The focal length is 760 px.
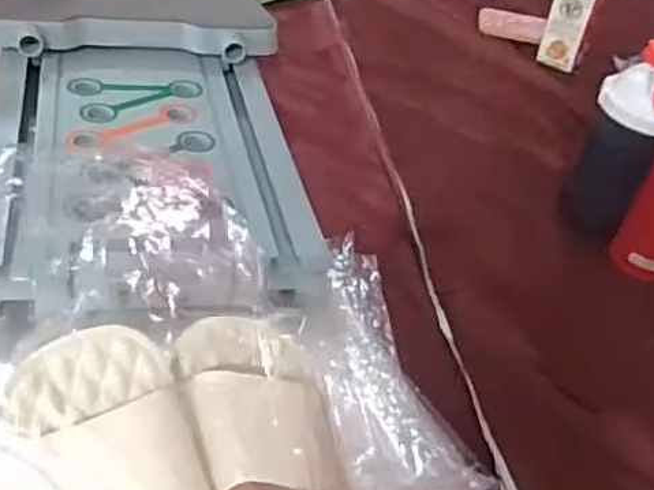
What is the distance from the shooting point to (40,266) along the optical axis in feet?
2.027

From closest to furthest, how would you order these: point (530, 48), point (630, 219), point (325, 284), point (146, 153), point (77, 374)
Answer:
point (77, 374) < point (325, 284) < point (146, 153) < point (630, 219) < point (530, 48)

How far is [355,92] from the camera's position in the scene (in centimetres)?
100.7

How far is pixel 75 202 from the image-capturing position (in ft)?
2.144

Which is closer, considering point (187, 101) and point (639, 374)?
point (639, 374)

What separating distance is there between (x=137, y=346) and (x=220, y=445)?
70 millimetres

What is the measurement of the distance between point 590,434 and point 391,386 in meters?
0.182

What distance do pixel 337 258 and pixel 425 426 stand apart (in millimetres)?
207

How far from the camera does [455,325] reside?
2.389 feet

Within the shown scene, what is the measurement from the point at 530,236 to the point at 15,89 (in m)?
0.567

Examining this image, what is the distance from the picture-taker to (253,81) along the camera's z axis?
35.13 inches

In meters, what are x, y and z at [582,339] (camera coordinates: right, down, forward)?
(0.230, 0.085, 0.720)

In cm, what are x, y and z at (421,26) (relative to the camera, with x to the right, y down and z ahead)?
(15.4, -36.1, 125.7)

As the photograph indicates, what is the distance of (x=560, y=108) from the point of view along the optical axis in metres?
1.105

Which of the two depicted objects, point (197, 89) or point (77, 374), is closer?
point (77, 374)

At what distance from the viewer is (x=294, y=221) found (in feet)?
2.266

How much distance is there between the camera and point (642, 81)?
2.510 ft

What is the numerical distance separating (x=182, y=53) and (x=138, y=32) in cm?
5.7

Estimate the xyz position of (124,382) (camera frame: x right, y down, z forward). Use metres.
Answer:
(-0.108, 0.073, 0.399)

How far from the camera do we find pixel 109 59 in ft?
2.800

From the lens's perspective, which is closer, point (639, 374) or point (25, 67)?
point (639, 374)

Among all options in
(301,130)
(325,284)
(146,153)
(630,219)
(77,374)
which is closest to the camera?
(77,374)

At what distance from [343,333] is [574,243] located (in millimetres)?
322
